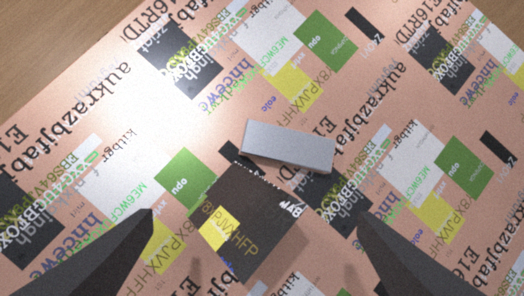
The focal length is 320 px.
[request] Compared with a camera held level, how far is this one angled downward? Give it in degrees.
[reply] 78
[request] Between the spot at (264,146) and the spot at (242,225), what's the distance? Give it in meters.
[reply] 0.063
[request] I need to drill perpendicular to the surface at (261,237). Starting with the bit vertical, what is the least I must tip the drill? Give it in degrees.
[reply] 57
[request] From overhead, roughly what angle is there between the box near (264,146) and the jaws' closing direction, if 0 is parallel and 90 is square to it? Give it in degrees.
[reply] 11
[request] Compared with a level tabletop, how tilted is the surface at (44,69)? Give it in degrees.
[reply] 0
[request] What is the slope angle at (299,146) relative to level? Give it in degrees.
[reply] 0
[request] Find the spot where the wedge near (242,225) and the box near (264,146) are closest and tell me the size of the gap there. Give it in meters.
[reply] 0.006
